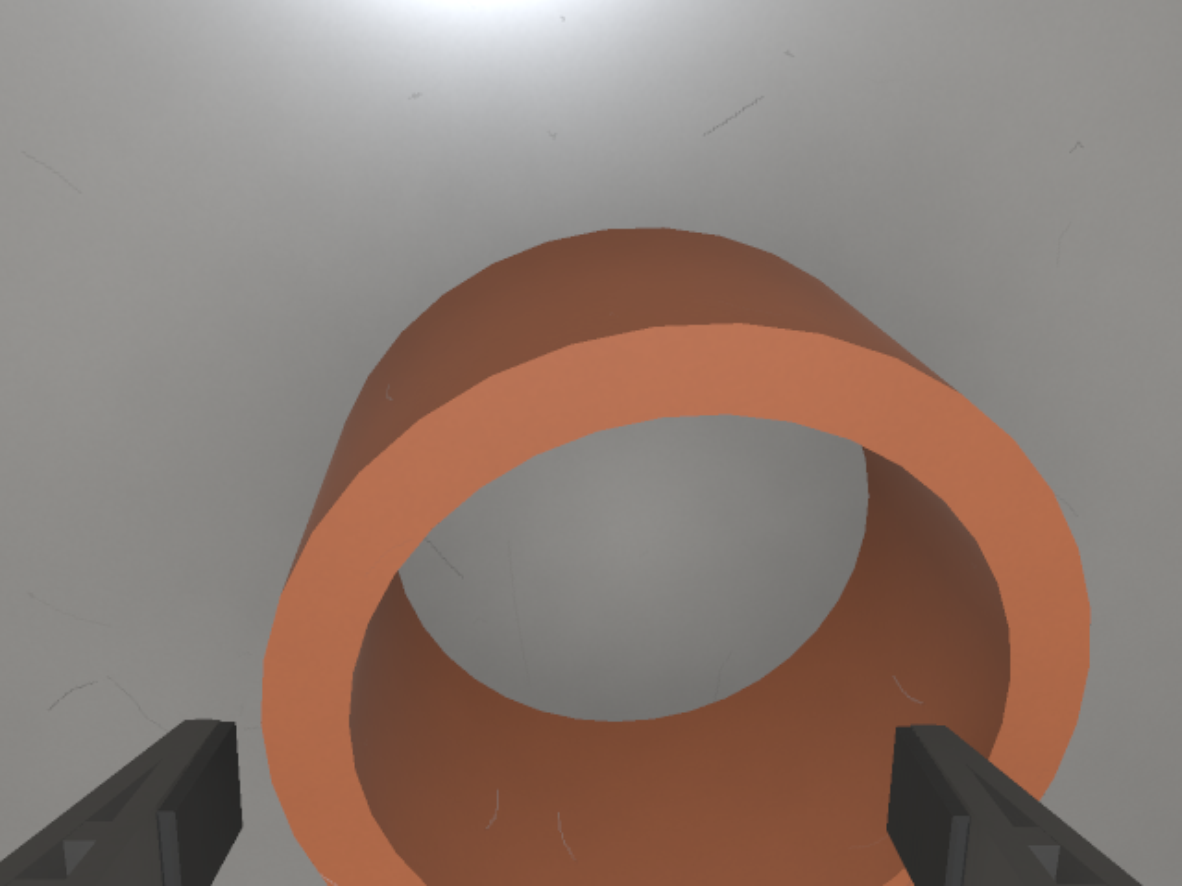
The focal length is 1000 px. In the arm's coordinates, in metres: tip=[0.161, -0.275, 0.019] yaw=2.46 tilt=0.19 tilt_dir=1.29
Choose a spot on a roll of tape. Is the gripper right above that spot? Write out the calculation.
Roll of tape: at (728, 763)
Spot straight below the gripper: (549, 590)
Offset right in the picture ≈ 0.028 m
Offset up in the picture ≈ -0.024 m
Picture right, in the arm's axes = (cos(yaw), sin(yaw)) = (cos(2.46), sin(2.46)) = (-0.777, 0.630)
Picture up, in the arm's axes = (-sin(yaw), cos(yaw)) = (-0.630, -0.777)
Move = offset right × picture right + offset up × picture up = 0.028 × (-0.777, 0.630) + (-0.024) × (-0.630, -0.777) = (-0.007, 0.036) m
New position = tip + move = (0.161, -0.275) + (-0.007, 0.036) = (0.154, -0.239) m
Length of the move = √((-0.007)² + 0.036²) = 0.037 m
Lined up (within 0.02 m)? 0.037 ≥ 0.02, so no
